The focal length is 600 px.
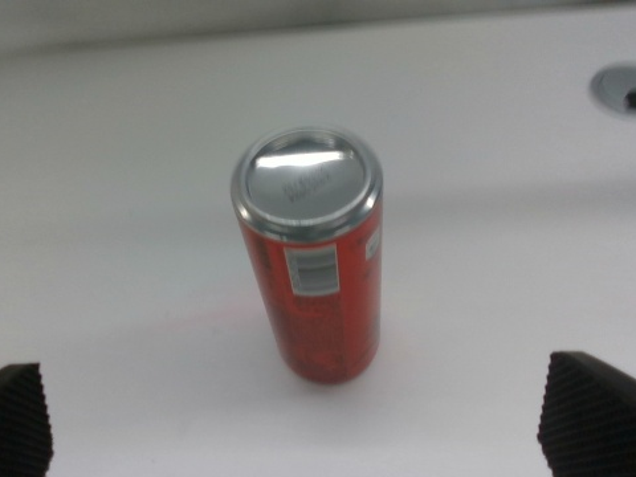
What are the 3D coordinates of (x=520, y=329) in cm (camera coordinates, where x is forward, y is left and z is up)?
(34.0, -11.1, -5.0)

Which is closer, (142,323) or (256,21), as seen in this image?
(142,323)

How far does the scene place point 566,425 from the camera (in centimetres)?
11.4

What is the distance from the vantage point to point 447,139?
1.398 feet

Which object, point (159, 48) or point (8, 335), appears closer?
point (8, 335)

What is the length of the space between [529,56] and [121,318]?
356 millimetres

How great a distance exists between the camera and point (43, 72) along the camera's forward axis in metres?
0.511

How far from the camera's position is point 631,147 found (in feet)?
1.348

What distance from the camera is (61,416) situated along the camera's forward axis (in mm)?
324

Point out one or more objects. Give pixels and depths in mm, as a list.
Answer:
- red can (309,252): 218 mm

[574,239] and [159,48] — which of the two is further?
[159,48]

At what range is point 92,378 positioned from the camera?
0.338 meters

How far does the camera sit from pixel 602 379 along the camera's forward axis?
10.4cm

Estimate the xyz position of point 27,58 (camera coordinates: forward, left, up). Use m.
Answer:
(0.523, 0.261, 0.162)

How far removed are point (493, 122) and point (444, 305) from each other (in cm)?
15.3

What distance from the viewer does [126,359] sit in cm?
34.4

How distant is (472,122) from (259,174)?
0.254 m

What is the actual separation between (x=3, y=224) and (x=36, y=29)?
203 millimetres
